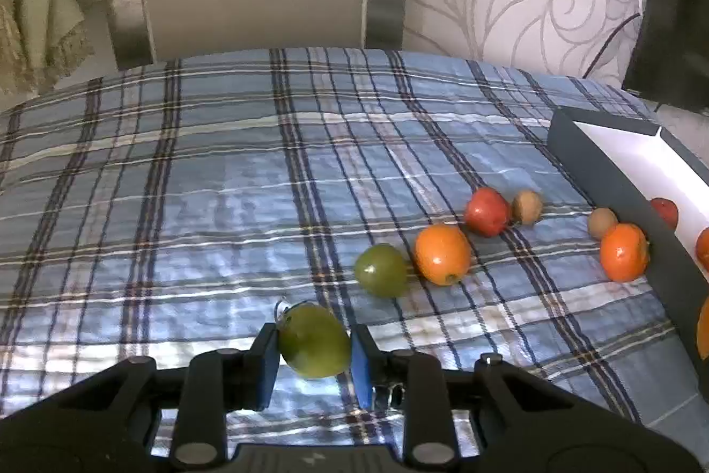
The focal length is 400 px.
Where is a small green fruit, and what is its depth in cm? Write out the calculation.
Location: (315, 345)
Edge pixels: (314, 304), (314, 378)
Apparent size = 378 - 304 = 74 px
Real size: about 2.9 cm
Distance = focal length * real size / apparent size = 400 * 2.9 / 74 = 15.7 cm
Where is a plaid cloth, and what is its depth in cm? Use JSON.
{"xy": [148, 210], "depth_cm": 25.8}
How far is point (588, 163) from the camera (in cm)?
27.2
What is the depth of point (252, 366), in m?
0.105
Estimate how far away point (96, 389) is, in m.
0.077
